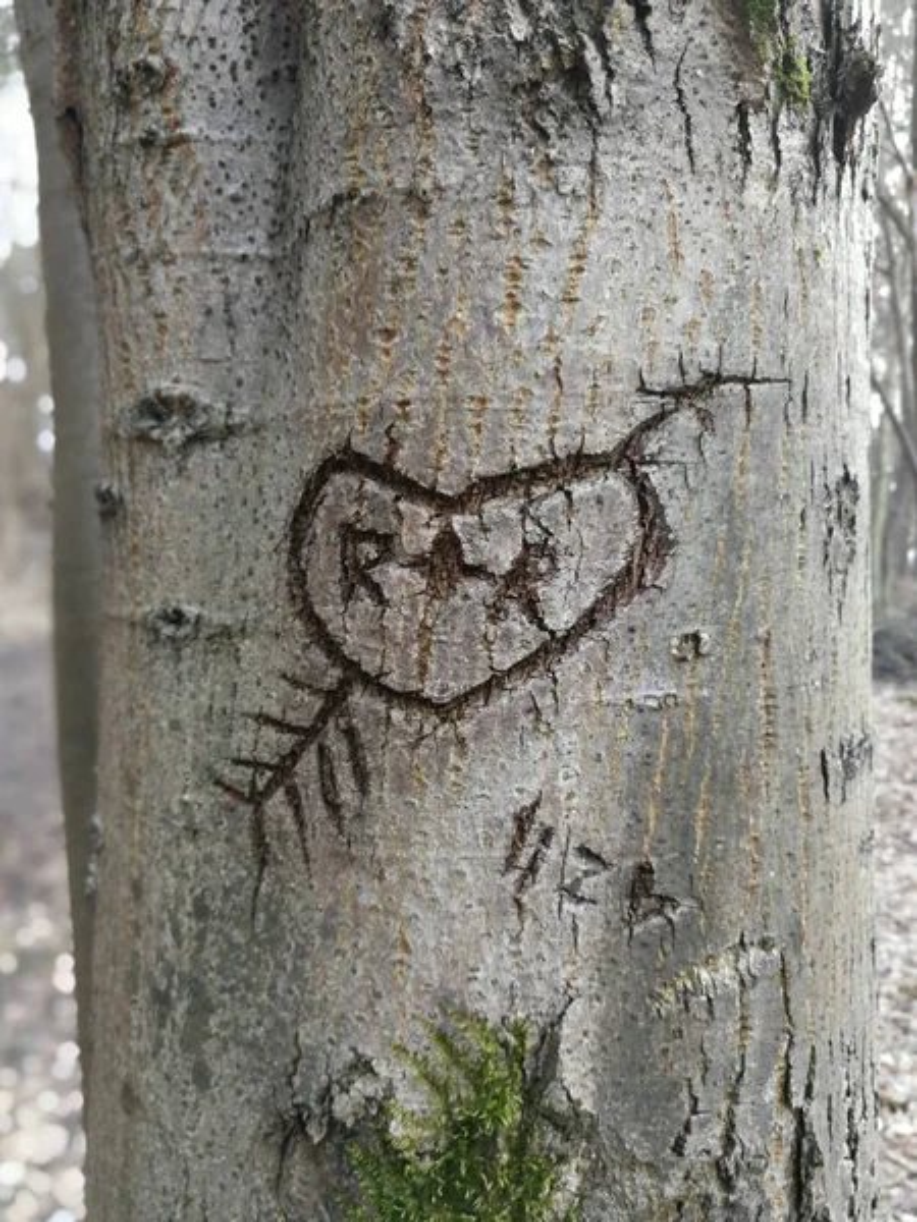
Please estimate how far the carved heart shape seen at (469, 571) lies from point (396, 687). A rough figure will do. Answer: 5 centimeters
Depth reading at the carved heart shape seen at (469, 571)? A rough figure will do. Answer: 56 centimeters
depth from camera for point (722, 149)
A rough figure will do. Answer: 56 centimeters
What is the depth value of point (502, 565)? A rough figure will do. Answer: 56 centimeters
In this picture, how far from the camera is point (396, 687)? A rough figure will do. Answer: 57 centimeters
